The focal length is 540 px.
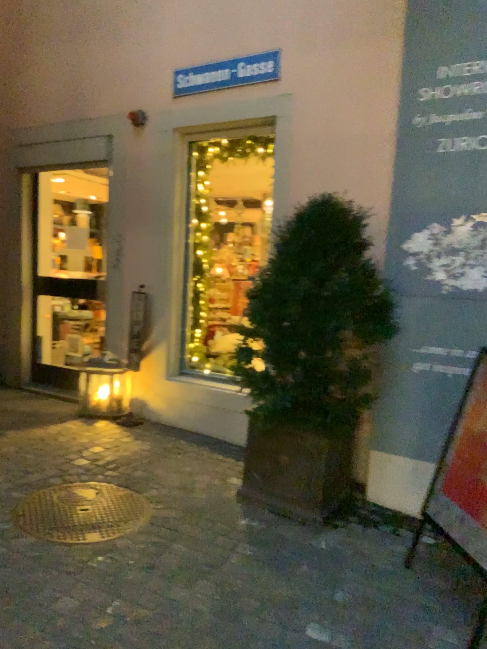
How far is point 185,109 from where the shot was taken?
4254 millimetres

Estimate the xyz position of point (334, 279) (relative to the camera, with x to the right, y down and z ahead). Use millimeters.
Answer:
(498, -208, 2924)

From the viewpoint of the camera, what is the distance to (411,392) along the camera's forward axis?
328 centimetres

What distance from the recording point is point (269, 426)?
305 cm

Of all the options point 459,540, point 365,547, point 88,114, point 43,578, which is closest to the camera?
point 43,578

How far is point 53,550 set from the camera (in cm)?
244

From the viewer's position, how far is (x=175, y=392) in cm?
452

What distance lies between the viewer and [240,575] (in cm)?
241

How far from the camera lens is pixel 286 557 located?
2.60 meters

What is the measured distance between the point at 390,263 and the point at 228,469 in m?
1.70

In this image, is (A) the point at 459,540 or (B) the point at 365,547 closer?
(A) the point at 459,540

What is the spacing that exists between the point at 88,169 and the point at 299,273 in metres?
2.67

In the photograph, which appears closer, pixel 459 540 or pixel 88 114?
pixel 459 540

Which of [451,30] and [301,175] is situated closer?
[451,30]

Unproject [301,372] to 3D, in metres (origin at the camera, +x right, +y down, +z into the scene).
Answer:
(0.30, 0.28, 2.77)

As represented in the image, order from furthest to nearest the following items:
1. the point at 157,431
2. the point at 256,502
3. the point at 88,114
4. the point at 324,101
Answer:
the point at 88,114 → the point at 157,431 → the point at 324,101 → the point at 256,502

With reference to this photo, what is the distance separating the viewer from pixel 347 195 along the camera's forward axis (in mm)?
3605

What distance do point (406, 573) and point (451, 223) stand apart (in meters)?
1.91

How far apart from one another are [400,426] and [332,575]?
111 cm

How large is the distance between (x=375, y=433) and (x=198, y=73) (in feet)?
9.85

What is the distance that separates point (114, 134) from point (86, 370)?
2.05 meters

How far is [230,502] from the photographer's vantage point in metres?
3.13

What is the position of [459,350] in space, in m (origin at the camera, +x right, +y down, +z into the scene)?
(1.25, 0.19, 3.13)
